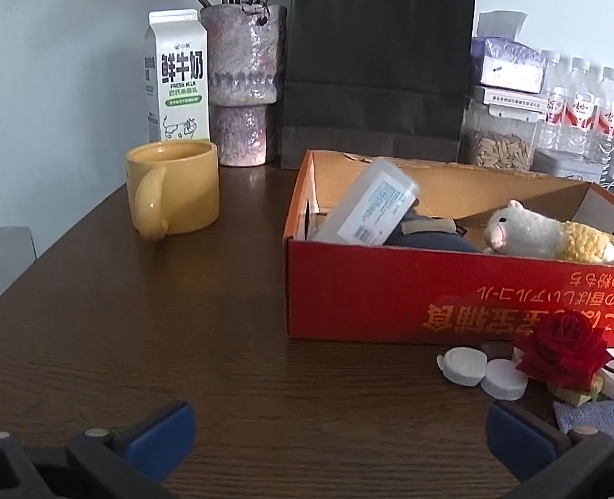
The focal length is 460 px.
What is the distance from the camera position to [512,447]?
10.5 centimetres

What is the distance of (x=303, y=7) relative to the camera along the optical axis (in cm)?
56.7

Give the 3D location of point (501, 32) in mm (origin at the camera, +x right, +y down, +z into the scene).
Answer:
(275, -325, 573)

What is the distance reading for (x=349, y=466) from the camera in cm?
20.2

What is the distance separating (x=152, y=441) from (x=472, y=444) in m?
0.175

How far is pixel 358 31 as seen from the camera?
0.578 meters

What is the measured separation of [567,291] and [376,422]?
151 millimetres

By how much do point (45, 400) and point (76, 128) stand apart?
2.202 ft

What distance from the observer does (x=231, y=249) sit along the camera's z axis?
16.41 inches

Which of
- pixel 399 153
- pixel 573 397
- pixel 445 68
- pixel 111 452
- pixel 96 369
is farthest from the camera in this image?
pixel 399 153

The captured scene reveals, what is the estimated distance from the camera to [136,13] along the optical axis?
668 mm

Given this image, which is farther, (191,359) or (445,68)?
(445,68)

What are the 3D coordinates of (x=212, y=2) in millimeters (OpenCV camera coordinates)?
(-142, -362, 589)

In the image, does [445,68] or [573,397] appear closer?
[573,397]

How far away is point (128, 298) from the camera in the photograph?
0.337m

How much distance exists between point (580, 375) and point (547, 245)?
0.142 metres

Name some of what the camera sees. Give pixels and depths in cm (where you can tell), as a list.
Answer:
- plush toy (546, 238): 32.9 cm
- yellow mug (173, 195): 42.1 cm
- milk carton (177, 76): 55.5 cm
- clear plastic case (366, 207)

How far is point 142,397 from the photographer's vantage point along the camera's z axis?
241 mm
